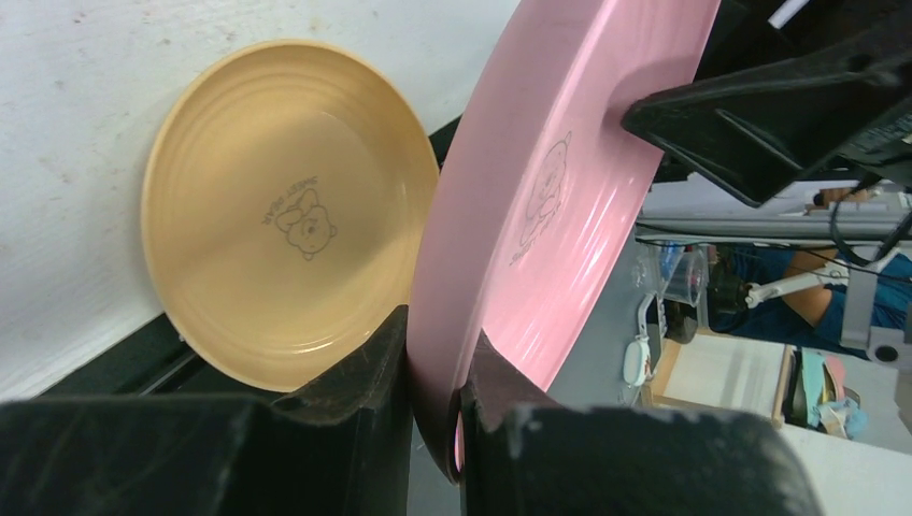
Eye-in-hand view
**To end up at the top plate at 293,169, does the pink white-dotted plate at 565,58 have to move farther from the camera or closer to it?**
farther

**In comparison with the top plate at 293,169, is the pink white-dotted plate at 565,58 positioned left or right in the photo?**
right

